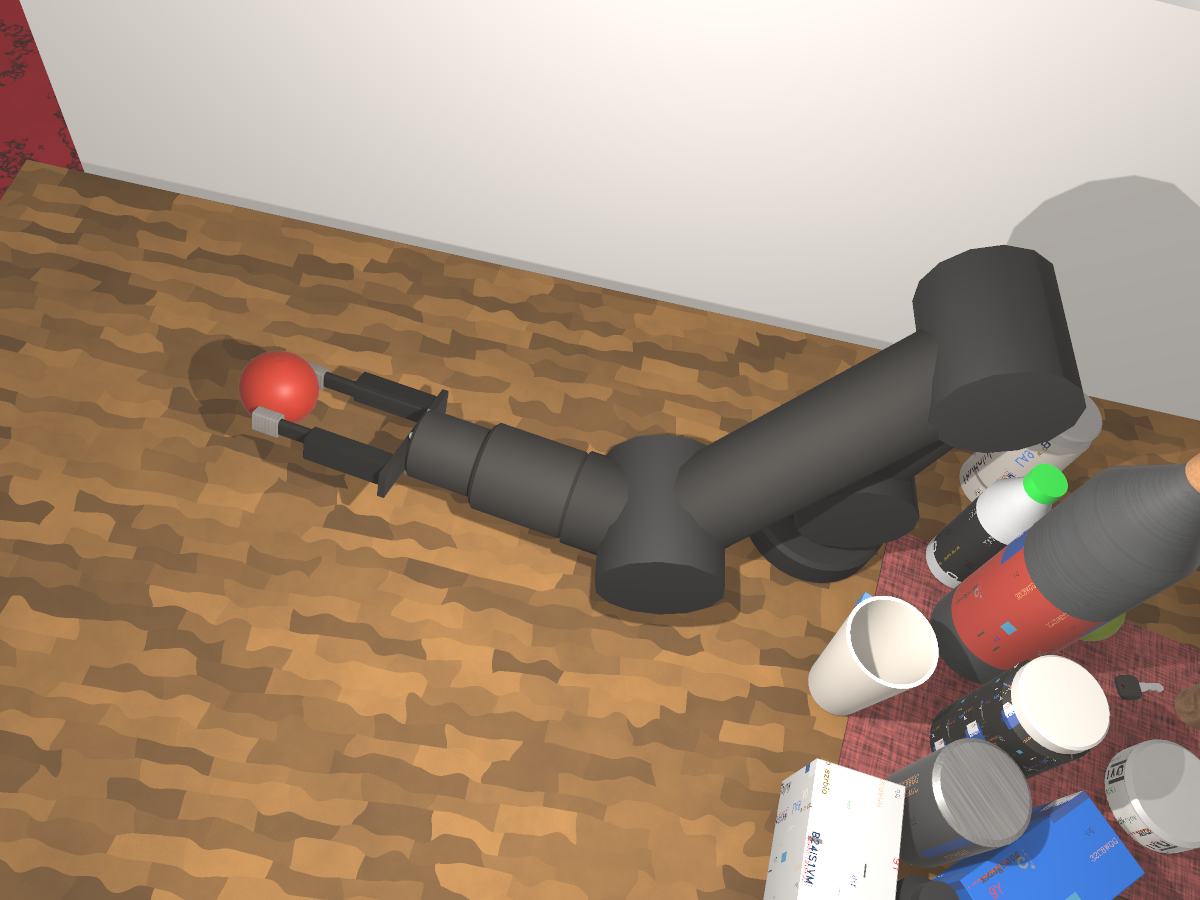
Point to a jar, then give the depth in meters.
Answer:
(1031, 714), 0.683 meters

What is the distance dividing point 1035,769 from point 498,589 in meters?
0.433

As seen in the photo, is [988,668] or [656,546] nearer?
[656,546]

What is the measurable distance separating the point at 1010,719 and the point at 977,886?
11.7 cm

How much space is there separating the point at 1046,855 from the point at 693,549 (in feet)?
1.106

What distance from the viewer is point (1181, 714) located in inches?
33.78

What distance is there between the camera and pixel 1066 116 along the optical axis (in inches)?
34.07

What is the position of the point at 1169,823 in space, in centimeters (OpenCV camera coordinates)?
(45.1, 29.6, 77.3)

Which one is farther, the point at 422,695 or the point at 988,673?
the point at 988,673

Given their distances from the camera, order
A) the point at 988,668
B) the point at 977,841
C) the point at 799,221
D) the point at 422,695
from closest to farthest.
the point at 977,841, the point at 422,695, the point at 988,668, the point at 799,221

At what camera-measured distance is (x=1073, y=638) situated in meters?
0.746

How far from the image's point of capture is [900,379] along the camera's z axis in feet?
2.167

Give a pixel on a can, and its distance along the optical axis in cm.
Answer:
(961, 803), 67.6 cm

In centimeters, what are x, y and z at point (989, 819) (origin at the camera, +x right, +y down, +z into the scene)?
(26.9, 25.5, 67.3)

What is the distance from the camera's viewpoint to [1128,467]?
672 mm

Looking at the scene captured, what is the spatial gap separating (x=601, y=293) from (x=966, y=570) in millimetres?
440

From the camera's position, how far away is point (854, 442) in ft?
2.200

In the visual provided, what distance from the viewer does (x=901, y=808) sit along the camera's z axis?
700 mm

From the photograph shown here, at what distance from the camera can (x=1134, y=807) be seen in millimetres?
779
